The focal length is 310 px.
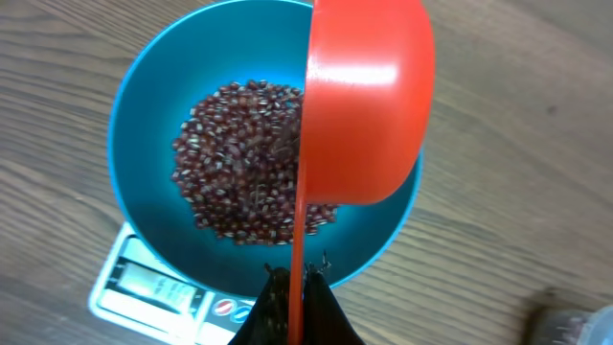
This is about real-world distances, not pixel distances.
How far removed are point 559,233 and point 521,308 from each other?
0.278 ft

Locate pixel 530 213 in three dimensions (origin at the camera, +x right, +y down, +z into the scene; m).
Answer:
(0.220, 0.041, 0.300)

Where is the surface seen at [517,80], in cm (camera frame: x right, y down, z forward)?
(22.5, -9.6, 32.4)

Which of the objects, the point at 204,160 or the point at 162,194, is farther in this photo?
the point at 204,160

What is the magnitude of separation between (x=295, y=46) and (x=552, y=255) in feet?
1.009

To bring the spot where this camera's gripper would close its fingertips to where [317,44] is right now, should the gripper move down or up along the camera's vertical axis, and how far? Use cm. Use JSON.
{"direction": "up", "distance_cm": 7.0}

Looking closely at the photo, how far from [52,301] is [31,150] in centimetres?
11.5

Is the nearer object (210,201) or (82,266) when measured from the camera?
(210,201)

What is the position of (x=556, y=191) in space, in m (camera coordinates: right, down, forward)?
(0.253, 0.020, 0.308)

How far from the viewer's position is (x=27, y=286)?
22.3 centimetres

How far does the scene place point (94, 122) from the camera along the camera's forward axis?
249mm

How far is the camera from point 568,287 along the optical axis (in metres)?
0.293

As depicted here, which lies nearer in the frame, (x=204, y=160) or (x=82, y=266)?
(x=204, y=160)

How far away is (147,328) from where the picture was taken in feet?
0.716

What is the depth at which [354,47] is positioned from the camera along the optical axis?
87mm

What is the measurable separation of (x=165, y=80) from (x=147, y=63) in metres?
0.019

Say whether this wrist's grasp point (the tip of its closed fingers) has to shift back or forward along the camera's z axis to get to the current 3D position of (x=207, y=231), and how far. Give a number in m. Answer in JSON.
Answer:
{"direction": "forward", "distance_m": 0.097}

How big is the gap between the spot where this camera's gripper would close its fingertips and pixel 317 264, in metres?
0.095

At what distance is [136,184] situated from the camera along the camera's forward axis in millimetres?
164

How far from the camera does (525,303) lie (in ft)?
0.930

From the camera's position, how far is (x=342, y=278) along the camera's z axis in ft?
0.522

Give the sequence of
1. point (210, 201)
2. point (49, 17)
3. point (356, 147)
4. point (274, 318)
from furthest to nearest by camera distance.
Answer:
1. point (49, 17)
2. point (210, 201)
3. point (356, 147)
4. point (274, 318)

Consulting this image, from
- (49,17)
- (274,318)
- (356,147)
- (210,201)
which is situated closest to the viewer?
(274,318)

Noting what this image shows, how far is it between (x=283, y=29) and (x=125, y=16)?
164 millimetres

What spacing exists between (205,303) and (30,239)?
0.457 ft

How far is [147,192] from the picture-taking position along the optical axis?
0.172 meters

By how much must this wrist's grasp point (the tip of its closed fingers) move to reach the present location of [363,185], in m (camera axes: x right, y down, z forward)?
(0.019, -0.030, 0.004)
